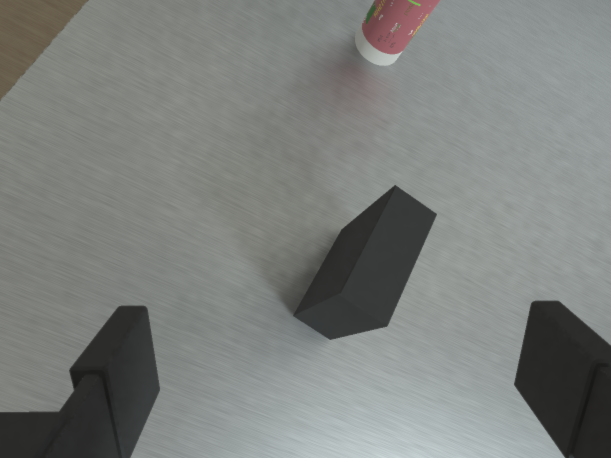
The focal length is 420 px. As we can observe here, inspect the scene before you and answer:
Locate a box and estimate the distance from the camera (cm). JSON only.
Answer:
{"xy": [367, 267], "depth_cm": 21.8}

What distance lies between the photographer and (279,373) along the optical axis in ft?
0.87

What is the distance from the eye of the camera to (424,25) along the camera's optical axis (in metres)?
0.42

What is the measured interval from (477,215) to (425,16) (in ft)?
0.55

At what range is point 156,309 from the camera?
10.08 inches

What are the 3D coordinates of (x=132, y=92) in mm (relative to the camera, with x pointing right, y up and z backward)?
(-123, 97, -298)

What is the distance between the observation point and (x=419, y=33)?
0.41 metres

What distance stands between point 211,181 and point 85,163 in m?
0.08

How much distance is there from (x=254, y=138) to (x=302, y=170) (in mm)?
43

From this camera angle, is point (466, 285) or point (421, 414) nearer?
point (421, 414)

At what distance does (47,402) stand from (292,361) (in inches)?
5.45

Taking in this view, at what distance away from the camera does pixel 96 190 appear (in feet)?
0.88

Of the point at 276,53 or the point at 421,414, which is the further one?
the point at 276,53

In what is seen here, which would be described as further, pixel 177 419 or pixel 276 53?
pixel 276 53

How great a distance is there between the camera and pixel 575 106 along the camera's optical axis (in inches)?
17.88

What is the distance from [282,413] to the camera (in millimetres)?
259

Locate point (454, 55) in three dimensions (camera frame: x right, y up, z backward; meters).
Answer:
(0.148, 0.173, -0.419)

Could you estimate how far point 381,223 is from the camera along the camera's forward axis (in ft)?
0.75
